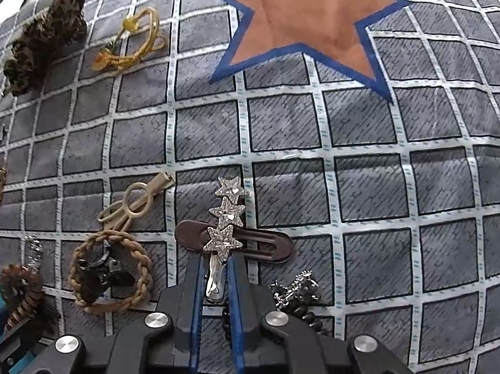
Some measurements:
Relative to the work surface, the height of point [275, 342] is six centimetres.
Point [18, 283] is two centimetres above the work surface.
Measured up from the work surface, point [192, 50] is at zero centimetres.
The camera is fourteen centimetres above the work surface.
